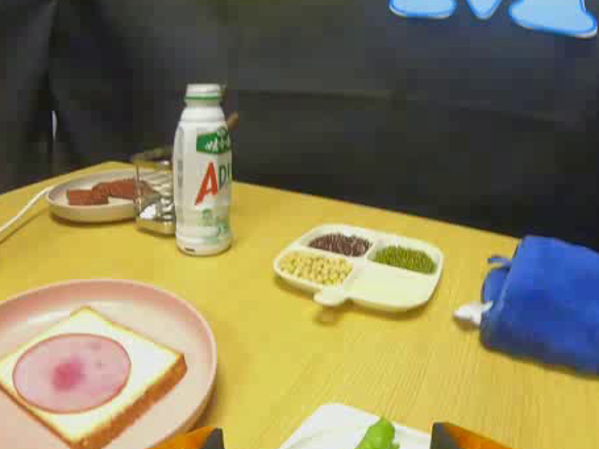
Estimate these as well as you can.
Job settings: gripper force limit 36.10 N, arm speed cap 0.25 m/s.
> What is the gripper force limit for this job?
36.10 N
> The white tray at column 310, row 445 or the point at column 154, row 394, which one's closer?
the white tray at column 310, row 445
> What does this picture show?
A yellowish tabletop holds a pink plate with bread and a round pink slice, a white bottle, a divided tray of beans, a blue cloth item and a few other things, with gripper tips at the bottom edge.
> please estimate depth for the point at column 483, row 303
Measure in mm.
332 mm
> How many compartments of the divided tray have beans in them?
Three compartments have beans in them.
